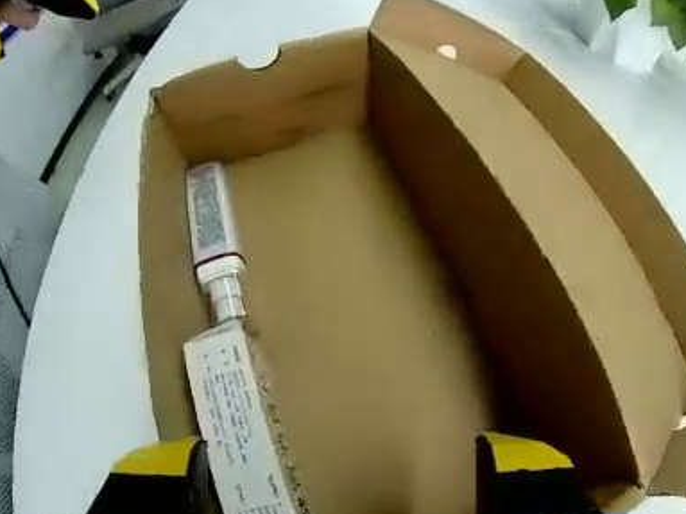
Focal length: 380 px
How far would I have to move to get from point 97,325 to point 634,436 in a straight line? In millimetres, please. Answer in a sentence.
It's about 308 millimeters.
Estimate the extra distance from the camera to point 219,203 compared with point 511,269. In millimetres, please. Tell me briefly.
About 68 millimeters further away.
Where along the depth axis is point 633,255, counting from the camera? In millimetres, please. Tell me briefly.
Roughly 203 millimeters.
What distance is there between point 253,153 and point 633,255? In millimetres, please. Tell me briefly.
About 287 millimeters.
